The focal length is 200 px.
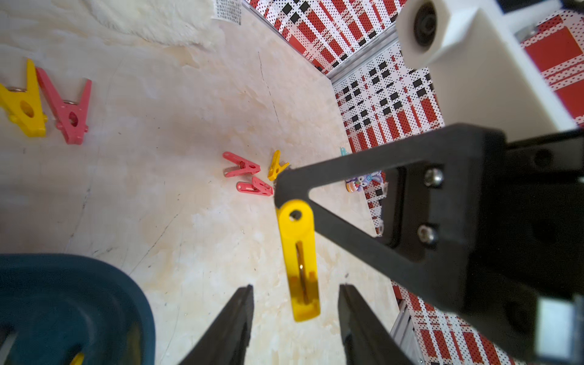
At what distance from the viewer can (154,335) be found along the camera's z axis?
11.3 cm

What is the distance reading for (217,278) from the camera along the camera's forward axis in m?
0.21

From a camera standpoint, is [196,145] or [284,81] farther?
[284,81]

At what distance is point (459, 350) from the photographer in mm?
527

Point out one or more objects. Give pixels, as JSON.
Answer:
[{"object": "yellow peg", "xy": [300, 259]}]

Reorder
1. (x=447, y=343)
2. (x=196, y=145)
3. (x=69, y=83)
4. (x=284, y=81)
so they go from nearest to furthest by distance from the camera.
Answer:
(x=69, y=83)
(x=196, y=145)
(x=284, y=81)
(x=447, y=343)

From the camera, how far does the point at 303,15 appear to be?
543 mm

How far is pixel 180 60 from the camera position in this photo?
25.9 cm

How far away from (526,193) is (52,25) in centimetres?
32.2

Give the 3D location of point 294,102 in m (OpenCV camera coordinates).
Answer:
(0.000, -0.164, 0.459)

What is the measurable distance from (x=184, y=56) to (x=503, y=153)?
324 millimetres

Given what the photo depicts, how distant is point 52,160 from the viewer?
0.15 meters

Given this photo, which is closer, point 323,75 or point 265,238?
point 265,238

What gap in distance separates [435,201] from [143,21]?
0.30 m

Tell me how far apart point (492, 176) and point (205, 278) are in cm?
22.6

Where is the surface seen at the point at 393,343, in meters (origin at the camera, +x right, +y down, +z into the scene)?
(0.030, 0.046, 0.062)

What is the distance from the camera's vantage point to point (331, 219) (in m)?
0.08

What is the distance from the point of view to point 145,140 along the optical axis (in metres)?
0.20
